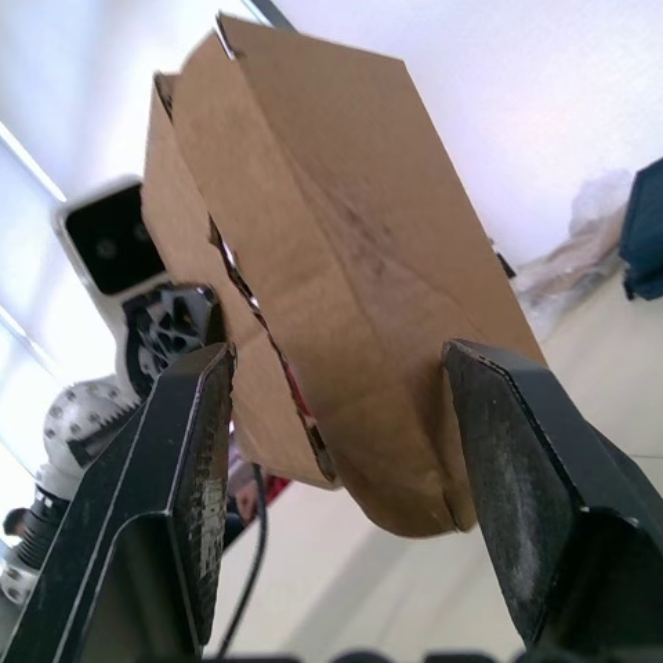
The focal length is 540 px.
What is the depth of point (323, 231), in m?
0.093
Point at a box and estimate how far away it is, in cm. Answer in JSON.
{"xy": [303, 194], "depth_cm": 9.3}
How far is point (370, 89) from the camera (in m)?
0.125
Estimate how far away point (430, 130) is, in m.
0.136
